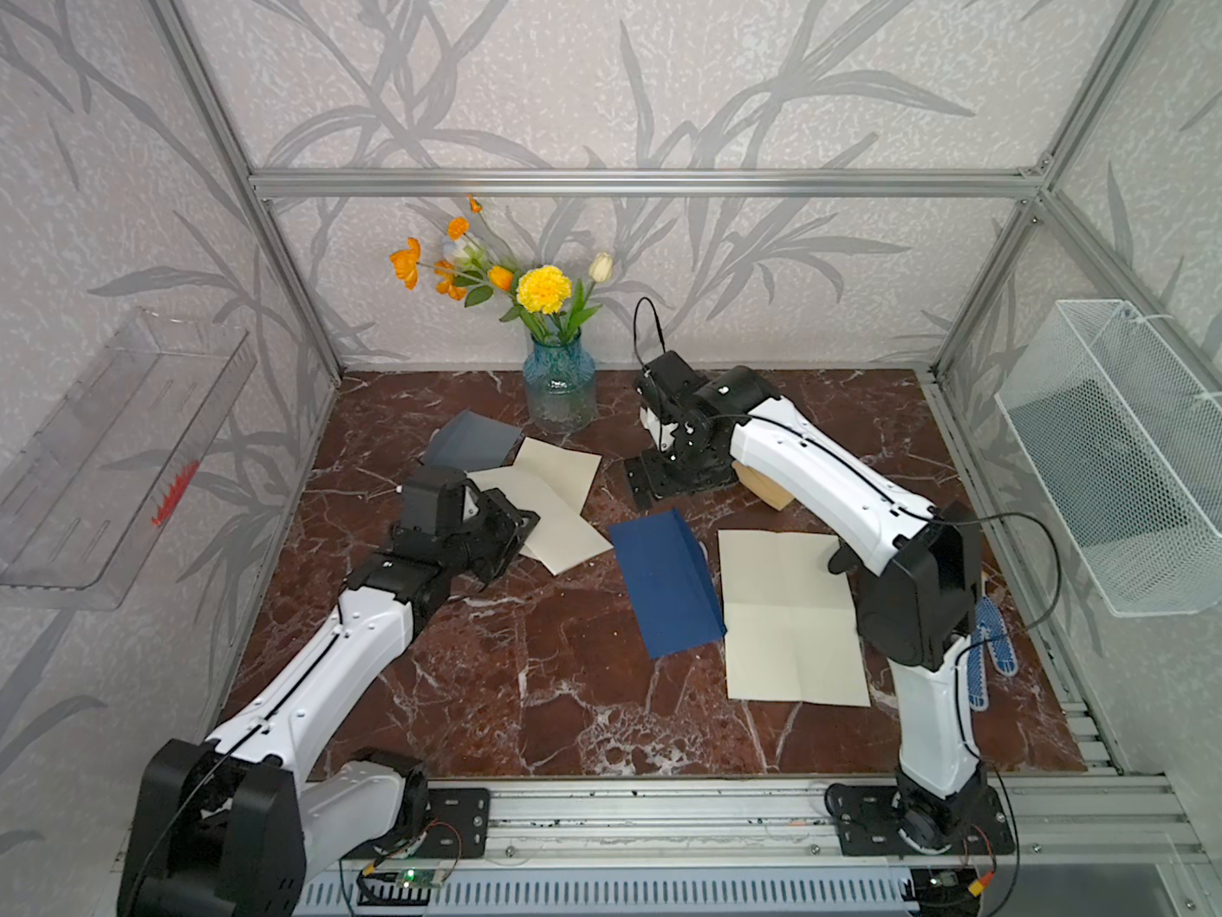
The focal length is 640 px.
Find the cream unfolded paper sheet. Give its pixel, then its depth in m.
(792, 648), 0.889 m
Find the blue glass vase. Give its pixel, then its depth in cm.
(559, 380), 104.8 cm
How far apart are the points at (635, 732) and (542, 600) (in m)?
0.223
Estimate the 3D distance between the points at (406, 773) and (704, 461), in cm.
44.8
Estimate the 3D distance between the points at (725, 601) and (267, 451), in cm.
77.7
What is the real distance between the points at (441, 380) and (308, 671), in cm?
78.6
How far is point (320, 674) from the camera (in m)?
0.489
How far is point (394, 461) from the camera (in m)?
1.102
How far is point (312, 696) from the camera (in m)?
0.473
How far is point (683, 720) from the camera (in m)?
0.828
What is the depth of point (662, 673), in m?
0.867
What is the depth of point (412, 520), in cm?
64.9
